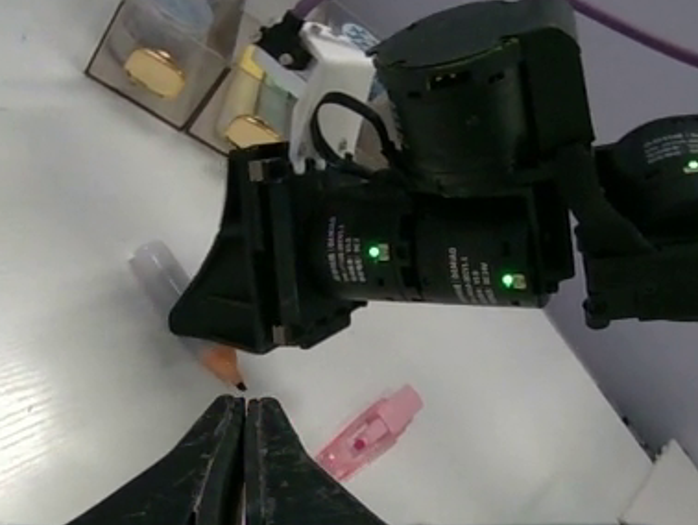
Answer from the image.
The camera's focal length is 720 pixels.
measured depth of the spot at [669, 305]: 27.6 cm.
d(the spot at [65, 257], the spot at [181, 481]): 32.0 cm.
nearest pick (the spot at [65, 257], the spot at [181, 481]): The spot at [181, 481].
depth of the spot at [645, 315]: 28.1 cm.
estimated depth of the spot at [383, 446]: 45.4 cm.
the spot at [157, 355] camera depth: 38.5 cm.
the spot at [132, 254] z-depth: 41.7 cm.
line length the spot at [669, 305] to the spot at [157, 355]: 24.9 cm.
